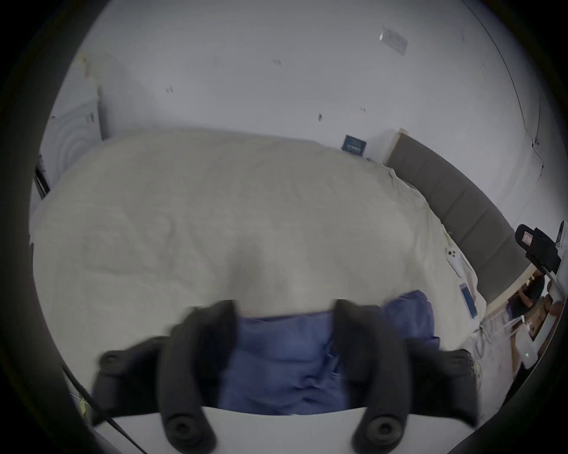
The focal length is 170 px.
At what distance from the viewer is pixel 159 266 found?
0.245 metres

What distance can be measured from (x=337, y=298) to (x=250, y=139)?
0.801 meters

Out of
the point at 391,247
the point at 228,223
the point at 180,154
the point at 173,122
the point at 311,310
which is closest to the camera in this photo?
the point at 311,310

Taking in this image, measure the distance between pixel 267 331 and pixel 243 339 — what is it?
3.9 cm

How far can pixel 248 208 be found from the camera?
40.0 cm

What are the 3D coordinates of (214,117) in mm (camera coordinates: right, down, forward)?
(-431, -684, 835)

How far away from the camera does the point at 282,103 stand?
827 millimetres

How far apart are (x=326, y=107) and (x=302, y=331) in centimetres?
113.7

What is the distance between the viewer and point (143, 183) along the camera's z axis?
37.4 cm

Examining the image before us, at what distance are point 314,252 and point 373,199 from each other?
40.3 centimetres

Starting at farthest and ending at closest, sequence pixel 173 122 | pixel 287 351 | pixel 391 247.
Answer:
pixel 173 122
pixel 391 247
pixel 287 351

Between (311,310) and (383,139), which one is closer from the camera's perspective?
(311,310)

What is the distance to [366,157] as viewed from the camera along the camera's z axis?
111.6 centimetres

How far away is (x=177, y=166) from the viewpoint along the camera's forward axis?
18.29 inches

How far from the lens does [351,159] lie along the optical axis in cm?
89.5

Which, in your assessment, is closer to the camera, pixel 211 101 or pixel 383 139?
pixel 211 101

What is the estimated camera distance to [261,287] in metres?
0.276

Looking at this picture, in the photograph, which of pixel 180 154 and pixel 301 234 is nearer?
pixel 301 234

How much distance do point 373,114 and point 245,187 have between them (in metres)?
1.068

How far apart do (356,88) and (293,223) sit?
1.038 metres

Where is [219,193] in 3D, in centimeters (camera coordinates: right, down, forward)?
(-17.1, -9.1, 41.5)

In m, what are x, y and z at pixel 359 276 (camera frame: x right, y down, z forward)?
(0.167, 0.109, 0.339)

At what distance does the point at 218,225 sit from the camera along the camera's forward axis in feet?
1.127
